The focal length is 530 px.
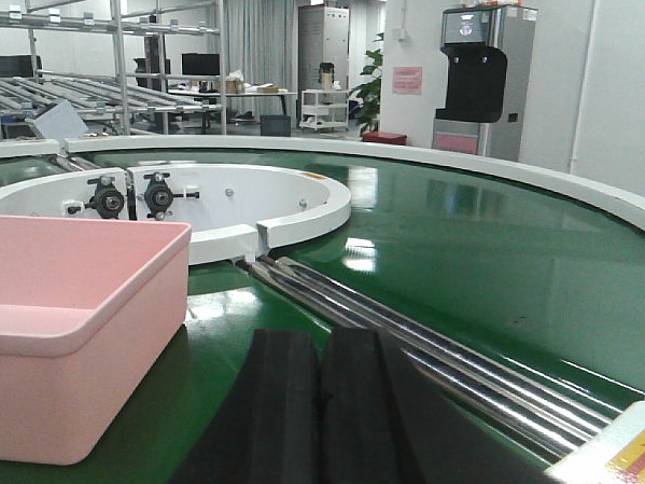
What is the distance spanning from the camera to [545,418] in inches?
16.05

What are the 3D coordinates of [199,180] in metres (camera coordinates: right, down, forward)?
(-0.266, -0.133, 1.154)

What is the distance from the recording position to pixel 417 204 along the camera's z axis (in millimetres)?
1017

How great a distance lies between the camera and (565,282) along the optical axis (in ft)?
2.143

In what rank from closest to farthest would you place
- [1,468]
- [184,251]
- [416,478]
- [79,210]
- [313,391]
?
[416,478] < [313,391] < [1,468] < [184,251] < [79,210]

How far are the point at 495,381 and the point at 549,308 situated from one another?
16.9 cm

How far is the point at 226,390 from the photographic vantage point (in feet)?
1.415

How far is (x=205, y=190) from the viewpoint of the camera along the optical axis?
1.158 metres

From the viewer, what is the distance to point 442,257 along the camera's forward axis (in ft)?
2.430

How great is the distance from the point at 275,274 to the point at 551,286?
33.4 cm

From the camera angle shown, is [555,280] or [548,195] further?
[548,195]

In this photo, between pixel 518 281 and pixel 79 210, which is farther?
pixel 79 210

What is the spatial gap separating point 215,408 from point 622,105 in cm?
299.8

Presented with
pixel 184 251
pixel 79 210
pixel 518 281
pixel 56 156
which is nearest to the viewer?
pixel 184 251

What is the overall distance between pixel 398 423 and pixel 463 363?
0.416 meters

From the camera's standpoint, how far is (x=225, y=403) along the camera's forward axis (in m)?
0.092

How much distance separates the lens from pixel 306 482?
0.240 ft

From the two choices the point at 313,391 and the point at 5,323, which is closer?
the point at 313,391

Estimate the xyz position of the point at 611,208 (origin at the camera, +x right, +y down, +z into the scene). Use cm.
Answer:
(50.4, -5.9, 94.4)

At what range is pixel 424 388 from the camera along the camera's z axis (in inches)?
3.79

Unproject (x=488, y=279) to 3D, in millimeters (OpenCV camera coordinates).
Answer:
(204, 46, 665)

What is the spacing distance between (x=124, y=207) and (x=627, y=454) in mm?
968

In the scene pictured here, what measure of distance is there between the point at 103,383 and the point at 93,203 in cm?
75.1
